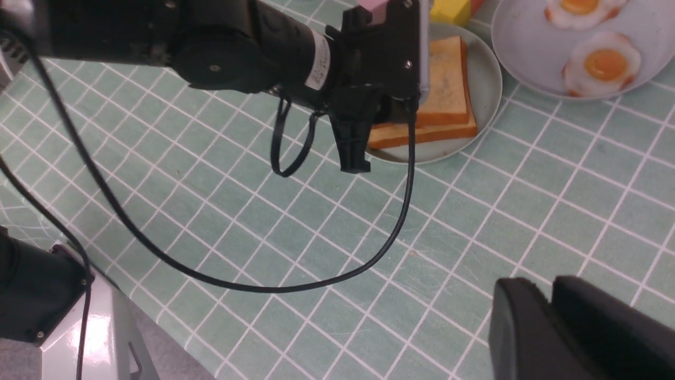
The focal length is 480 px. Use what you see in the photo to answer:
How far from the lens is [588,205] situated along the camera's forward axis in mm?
466

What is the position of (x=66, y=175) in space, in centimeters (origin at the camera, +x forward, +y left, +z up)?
(65.7, 38.4, 3.2)

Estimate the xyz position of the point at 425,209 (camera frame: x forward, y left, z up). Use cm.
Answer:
(50.6, -8.3, -1.2)

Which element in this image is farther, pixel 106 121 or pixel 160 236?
pixel 106 121

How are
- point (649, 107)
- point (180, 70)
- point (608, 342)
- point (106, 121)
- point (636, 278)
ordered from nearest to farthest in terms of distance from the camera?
point (608, 342) → point (180, 70) → point (636, 278) → point (649, 107) → point (106, 121)

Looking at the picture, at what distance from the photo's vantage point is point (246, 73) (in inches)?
12.83

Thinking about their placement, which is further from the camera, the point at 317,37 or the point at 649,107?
the point at 649,107

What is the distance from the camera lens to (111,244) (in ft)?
1.95

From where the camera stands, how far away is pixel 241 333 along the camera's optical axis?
504mm

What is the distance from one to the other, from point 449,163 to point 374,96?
172 mm

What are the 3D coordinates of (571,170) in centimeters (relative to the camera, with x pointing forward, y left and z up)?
(48.4, -22.6, 2.9)

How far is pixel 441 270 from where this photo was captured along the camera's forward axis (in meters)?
0.48

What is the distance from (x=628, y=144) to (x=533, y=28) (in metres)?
0.17

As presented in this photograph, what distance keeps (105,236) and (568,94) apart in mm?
566

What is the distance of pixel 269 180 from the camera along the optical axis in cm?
57.0

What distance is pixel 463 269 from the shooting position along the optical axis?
47.2 centimetres

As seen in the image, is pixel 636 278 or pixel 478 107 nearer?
pixel 636 278

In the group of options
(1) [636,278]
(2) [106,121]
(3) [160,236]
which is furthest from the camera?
(2) [106,121]

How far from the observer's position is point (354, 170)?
427 mm

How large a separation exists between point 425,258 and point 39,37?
1.201ft

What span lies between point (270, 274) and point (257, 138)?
0.18 metres

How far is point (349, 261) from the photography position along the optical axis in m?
0.51

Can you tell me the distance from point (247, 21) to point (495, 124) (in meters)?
0.32
